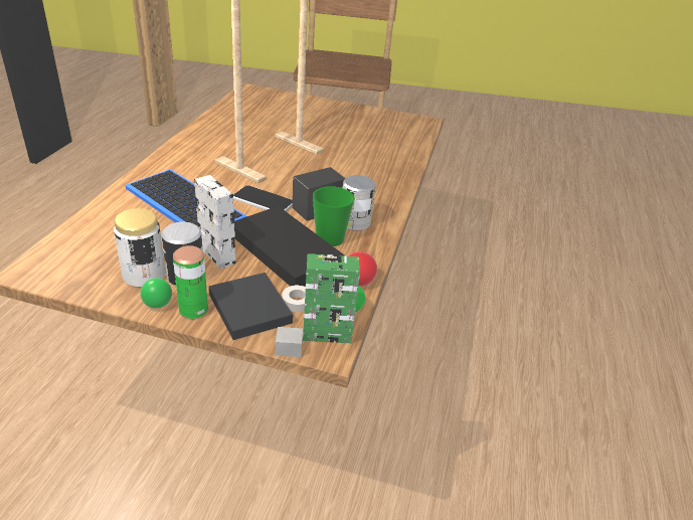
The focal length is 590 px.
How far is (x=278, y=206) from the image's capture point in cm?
137.1

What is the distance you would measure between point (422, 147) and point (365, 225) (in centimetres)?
51.3

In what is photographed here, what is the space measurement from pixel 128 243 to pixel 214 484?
2.410 feet

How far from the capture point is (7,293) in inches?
44.37

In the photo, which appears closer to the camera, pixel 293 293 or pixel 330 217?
pixel 293 293

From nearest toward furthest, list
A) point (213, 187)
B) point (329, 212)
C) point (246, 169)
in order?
1. point (213, 187)
2. point (329, 212)
3. point (246, 169)

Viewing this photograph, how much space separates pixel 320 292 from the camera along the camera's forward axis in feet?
3.276

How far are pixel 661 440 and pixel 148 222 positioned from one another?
5.123ft

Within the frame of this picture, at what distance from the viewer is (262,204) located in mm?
1419

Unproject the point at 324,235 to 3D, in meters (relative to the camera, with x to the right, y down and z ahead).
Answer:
(-0.049, -0.053, 1.297)

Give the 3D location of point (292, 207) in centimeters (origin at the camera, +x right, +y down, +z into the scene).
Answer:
(-13.2, -12.7, 143.2)

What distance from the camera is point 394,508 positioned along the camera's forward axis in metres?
1.485

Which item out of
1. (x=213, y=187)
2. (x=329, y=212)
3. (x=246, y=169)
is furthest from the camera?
(x=246, y=169)

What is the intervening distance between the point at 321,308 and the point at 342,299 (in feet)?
0.137

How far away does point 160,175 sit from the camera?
147.5 centimetres

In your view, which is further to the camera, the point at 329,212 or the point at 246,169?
the point at 246,169

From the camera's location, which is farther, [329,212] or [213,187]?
[329,212]

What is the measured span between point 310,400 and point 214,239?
736 mm

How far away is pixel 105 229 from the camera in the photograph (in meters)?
1.295

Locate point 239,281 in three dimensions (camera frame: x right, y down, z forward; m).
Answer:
(-0.209, 0.041, 1.152)

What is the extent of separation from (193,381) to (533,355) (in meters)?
1.108

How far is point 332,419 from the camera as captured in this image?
1693 millimetres

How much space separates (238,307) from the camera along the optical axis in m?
1.090
